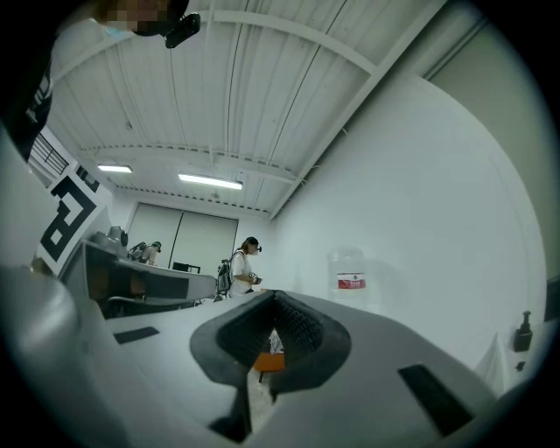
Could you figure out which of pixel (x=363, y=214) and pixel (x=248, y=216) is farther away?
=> Pixel (x=248, y=216).
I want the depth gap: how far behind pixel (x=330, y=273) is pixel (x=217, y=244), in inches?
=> About 102.2 in.
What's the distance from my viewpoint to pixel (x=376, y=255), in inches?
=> About 31.7 in.
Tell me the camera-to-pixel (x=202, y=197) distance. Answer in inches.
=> About 130.3 in.
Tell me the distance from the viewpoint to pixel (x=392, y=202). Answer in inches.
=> About 28.9 in.
